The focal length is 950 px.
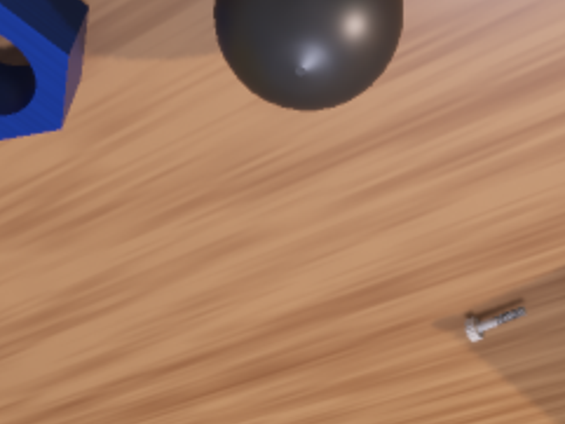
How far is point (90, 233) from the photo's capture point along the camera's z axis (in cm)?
28.5

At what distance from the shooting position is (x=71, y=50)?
0.712 feet

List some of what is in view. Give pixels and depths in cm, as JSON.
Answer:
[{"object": "bolt", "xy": [493, 322], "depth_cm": 28.9}, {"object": "ball", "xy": [308, 12], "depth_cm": 18.3}]

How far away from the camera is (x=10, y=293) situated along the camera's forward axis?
308 mm

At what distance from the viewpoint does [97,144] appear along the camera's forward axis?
0.852 feet
